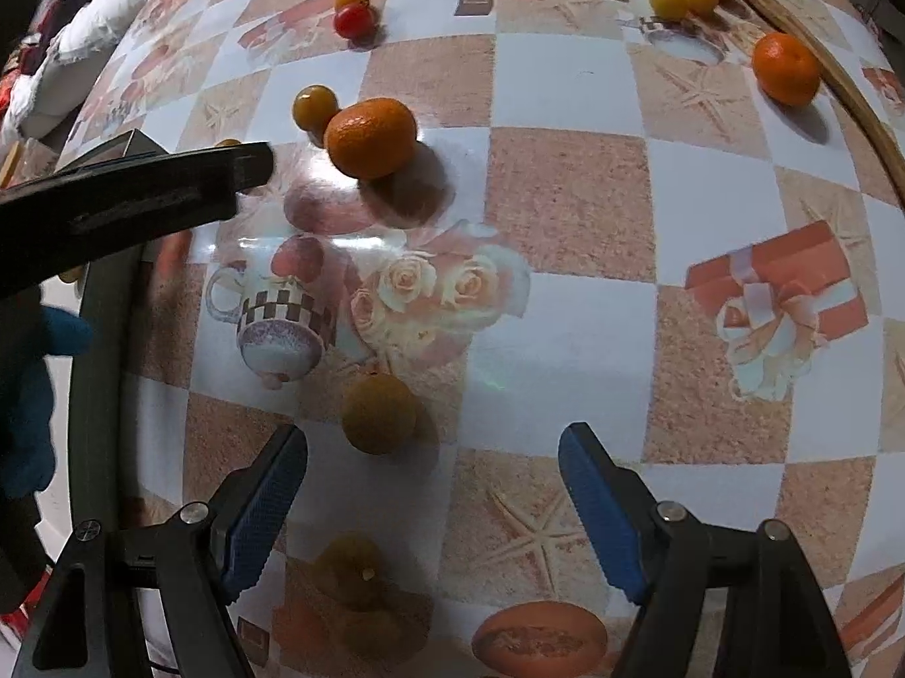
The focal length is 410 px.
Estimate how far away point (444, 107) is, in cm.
16.2
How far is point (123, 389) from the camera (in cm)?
18.4
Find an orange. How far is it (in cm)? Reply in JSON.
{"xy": [369, 140], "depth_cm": 13.4}
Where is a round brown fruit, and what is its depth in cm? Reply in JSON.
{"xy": [380, 408], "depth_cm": 12.9}
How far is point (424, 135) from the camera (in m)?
0.162
